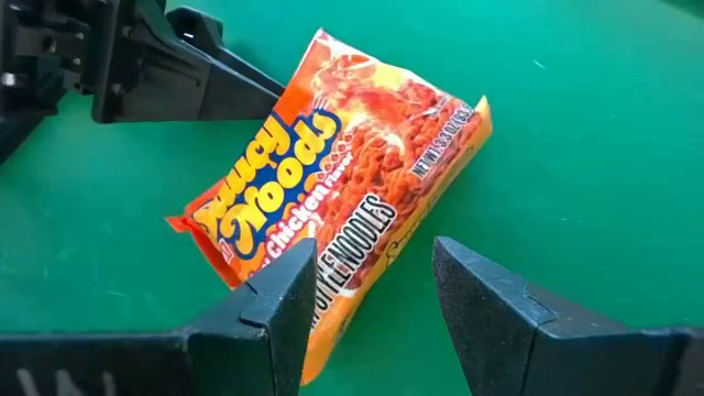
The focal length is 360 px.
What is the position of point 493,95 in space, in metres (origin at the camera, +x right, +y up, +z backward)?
(0.073, 0.052, -0.179)

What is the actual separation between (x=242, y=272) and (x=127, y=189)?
19.5cm

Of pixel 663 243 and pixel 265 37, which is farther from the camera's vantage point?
pixel 265 37

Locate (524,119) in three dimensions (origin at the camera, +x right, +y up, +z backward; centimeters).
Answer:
(8.3, 3.7, -16.9)

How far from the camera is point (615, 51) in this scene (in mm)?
160

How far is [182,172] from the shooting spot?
10.63 inches

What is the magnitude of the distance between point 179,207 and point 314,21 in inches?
6.46

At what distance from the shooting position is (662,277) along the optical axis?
12.8cm

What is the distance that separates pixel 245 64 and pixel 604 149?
7.59 inches

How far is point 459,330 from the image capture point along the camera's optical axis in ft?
0.29

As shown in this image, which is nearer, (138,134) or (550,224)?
(550,224)

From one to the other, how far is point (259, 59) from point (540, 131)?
0.647 ft

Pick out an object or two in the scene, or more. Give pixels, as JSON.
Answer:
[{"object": "packet", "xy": [331, 232]}]

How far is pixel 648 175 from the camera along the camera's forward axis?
14.0 cm

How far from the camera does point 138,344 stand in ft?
0.12

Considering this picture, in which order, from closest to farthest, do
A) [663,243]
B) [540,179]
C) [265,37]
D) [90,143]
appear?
1. [663,243]
2. [540,179]
3. [265,37]
4. [90,143]

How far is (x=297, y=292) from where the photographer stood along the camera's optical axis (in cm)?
8.0

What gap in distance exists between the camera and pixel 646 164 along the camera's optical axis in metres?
0.14
